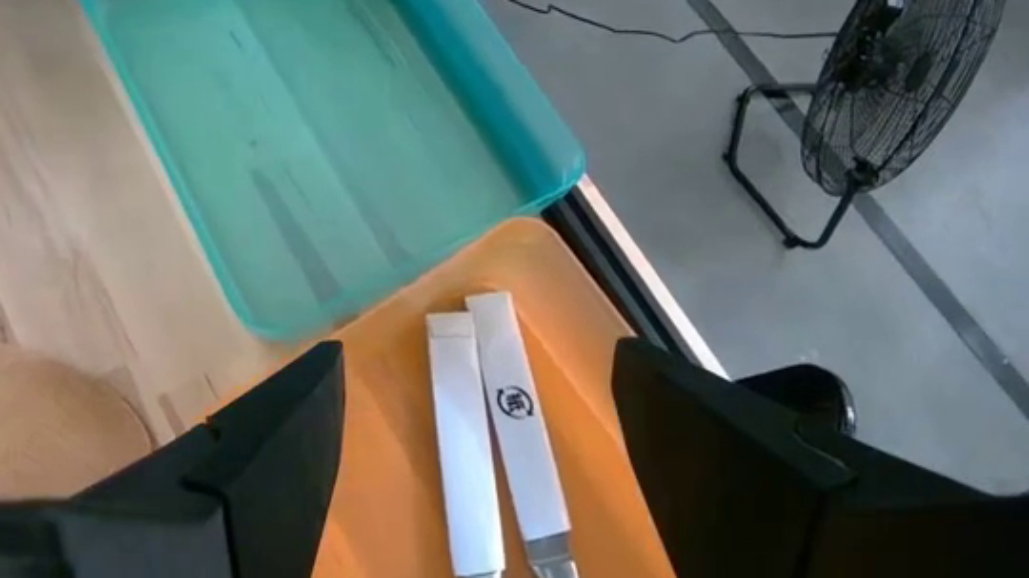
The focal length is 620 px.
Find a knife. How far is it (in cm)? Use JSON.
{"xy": [530, 472], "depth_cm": 30.6}
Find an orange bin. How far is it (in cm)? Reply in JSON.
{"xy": [383, 557], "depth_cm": 28.9}
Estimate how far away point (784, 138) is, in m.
1.57
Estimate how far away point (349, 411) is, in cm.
30.9
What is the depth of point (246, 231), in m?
0.33
